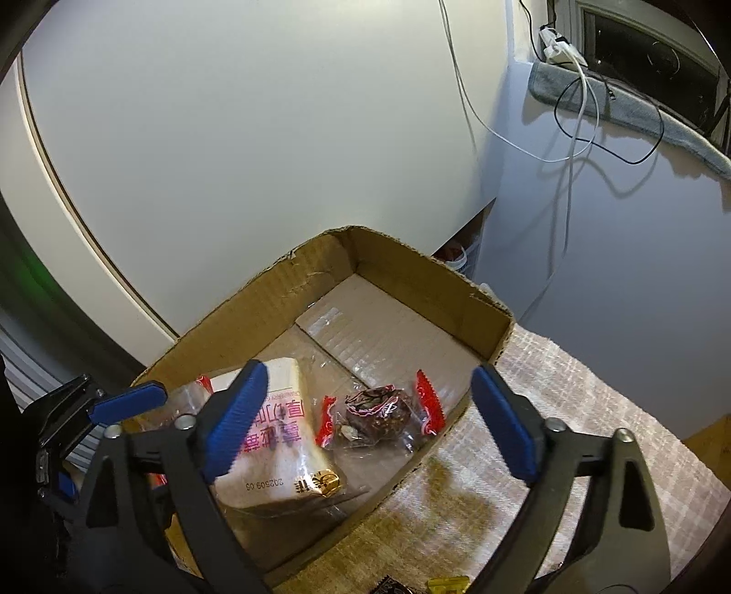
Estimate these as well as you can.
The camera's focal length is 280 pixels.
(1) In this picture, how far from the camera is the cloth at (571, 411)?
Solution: 15.9 centimetres
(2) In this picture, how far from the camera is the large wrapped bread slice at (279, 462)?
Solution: 13.8 centimetres
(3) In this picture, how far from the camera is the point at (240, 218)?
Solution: 20.5 centimetres
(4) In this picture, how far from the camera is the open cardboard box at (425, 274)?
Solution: 20.8 centimetres
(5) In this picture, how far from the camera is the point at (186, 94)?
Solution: 12.1 centimetres
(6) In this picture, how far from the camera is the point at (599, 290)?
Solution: 46.9 centimetres
